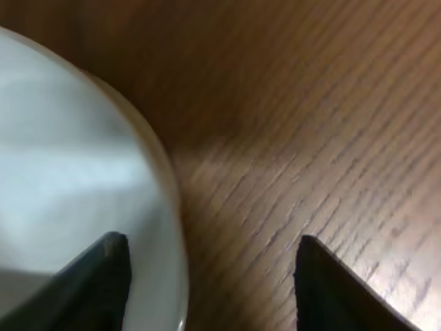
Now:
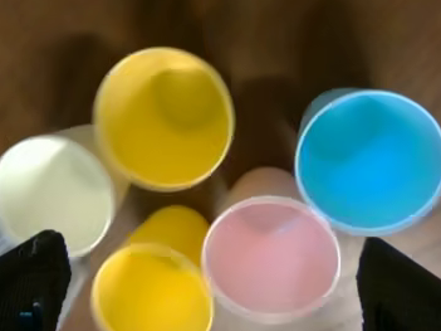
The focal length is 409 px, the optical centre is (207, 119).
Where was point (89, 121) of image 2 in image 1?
out of view
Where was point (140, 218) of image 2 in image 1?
out of view
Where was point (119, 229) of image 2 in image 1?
out of view
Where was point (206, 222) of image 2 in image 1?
out of view
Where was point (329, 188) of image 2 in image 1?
out of view
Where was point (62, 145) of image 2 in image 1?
out of view
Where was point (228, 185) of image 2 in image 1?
out of view
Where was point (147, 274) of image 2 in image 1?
out of view
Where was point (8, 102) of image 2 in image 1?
out of view
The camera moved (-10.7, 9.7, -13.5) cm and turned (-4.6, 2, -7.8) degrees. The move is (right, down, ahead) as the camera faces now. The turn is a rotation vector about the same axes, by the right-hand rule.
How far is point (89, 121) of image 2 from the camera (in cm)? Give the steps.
Same point in image 1: out of view, so can't triangulate
Depth ≈ 31.6 cm
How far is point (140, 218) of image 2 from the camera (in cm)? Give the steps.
Same point in image 1: out of view, so can't triangulate
Depth ≈ 32.8 cm
